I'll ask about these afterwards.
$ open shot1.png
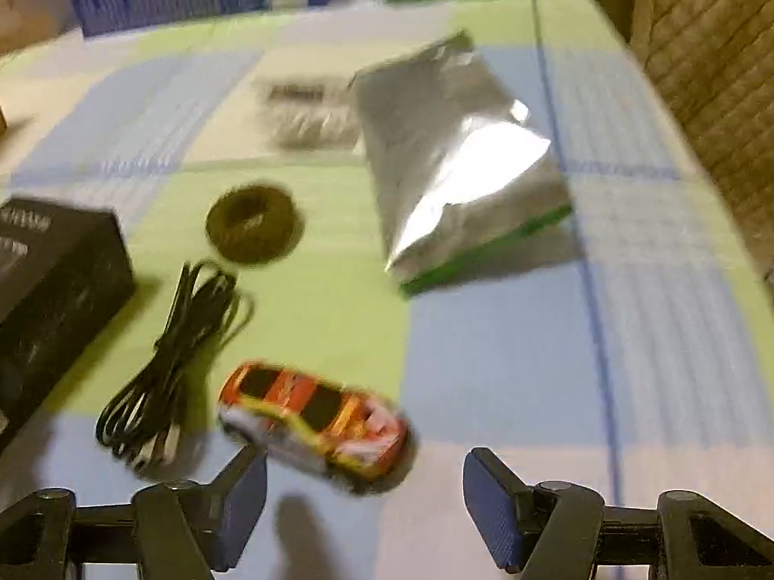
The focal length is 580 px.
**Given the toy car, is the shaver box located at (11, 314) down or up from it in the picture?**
up

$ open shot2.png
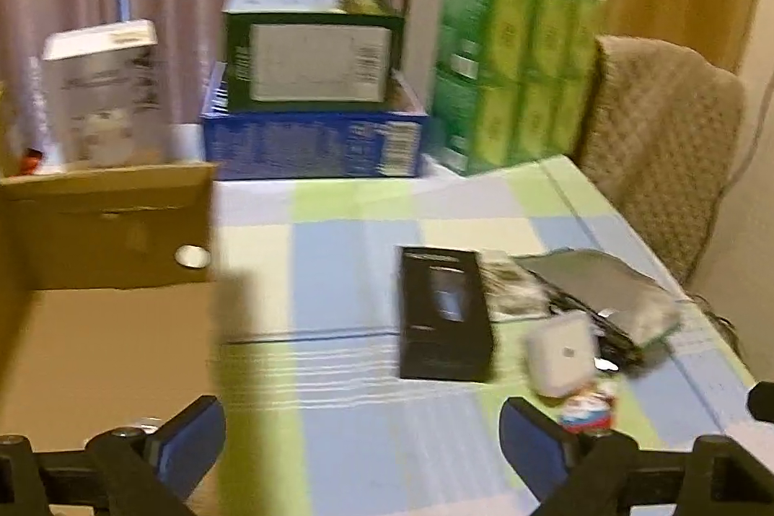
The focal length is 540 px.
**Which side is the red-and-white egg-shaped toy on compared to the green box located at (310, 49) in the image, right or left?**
right

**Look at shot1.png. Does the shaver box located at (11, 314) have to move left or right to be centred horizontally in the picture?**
right

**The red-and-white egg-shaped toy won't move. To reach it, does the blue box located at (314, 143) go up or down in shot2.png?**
down

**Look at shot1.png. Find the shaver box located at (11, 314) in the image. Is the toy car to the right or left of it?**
right

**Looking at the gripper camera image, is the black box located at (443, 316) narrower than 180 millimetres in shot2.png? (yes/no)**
Yes.

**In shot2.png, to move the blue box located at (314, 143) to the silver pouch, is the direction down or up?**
down

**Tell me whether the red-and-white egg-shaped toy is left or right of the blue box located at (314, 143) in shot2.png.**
right

